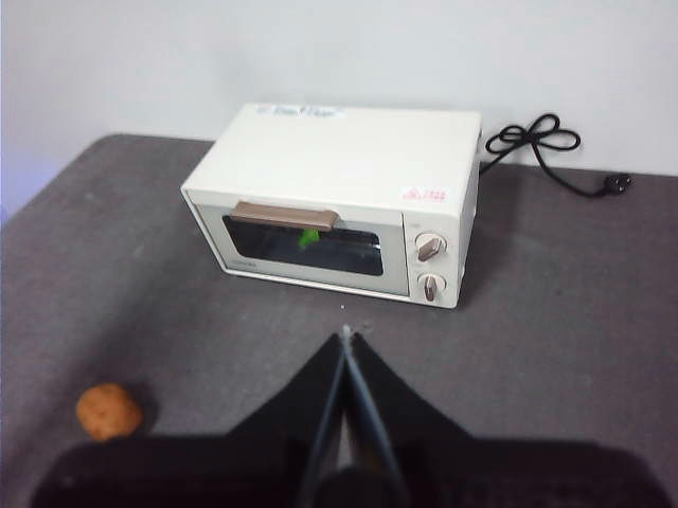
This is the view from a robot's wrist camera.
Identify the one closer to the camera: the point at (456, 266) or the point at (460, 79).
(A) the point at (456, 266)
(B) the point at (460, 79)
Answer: A
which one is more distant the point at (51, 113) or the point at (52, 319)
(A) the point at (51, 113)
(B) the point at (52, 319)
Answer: A
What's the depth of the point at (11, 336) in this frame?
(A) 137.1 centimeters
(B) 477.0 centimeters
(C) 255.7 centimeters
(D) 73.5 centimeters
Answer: D
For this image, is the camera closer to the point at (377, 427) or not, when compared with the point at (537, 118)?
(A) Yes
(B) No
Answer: A
